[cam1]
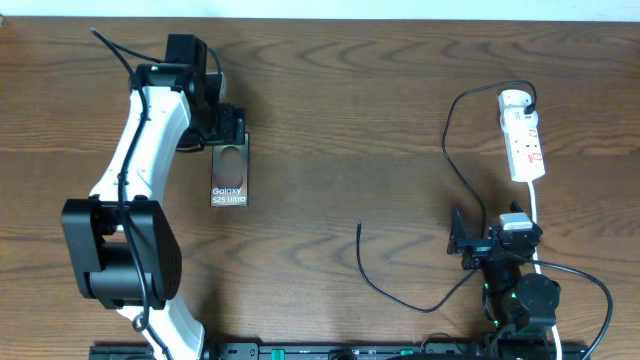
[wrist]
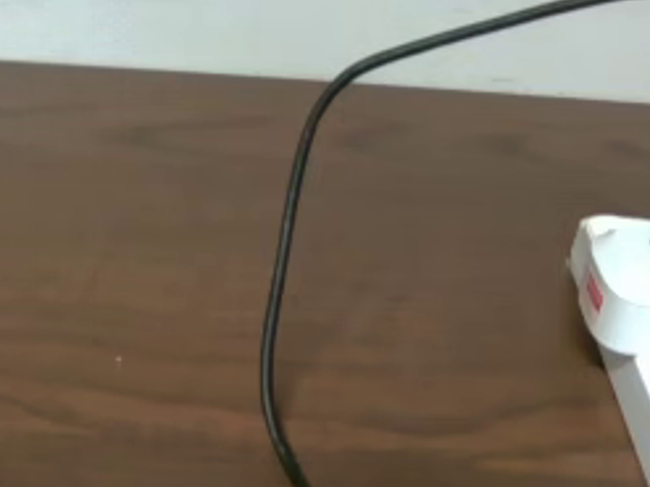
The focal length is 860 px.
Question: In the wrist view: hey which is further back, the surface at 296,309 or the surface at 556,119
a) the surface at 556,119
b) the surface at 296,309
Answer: a)

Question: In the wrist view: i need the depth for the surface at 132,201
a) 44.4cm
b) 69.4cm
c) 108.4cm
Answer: a)

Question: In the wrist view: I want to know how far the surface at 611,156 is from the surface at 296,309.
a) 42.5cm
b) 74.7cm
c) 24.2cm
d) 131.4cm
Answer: c)

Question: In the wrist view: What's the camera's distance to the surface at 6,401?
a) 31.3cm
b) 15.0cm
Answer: a)

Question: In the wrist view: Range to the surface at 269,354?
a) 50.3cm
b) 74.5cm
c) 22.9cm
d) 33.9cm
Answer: d)

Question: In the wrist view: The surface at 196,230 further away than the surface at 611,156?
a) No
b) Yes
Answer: a)

